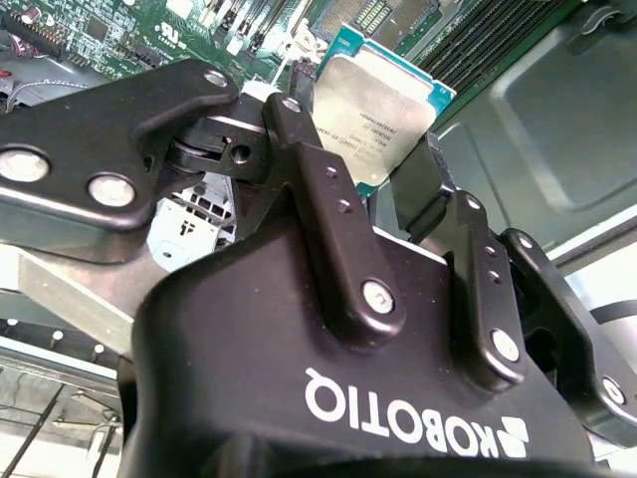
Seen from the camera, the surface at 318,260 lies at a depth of 2.6 in.
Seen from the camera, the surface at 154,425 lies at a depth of 1.8 in.
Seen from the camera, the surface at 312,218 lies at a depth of 2.8 in.
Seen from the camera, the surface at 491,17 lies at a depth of 9.2 in.
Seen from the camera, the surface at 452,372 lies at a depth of 2.7 in.
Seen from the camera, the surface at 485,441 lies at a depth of 2.4 in.
